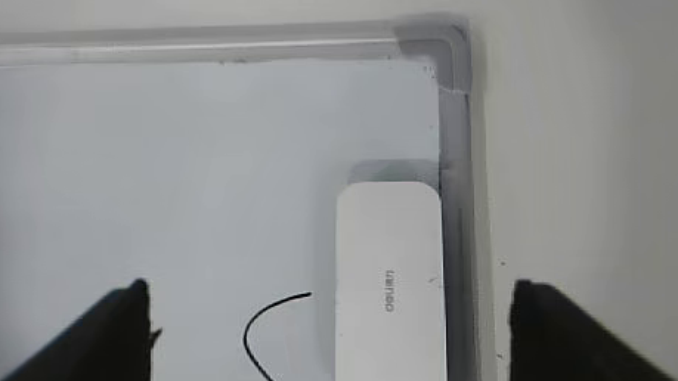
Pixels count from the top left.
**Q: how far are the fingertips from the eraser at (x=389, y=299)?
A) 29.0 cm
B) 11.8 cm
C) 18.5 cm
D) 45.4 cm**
A)

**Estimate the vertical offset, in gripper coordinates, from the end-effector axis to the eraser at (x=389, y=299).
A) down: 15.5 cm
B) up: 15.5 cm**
A)

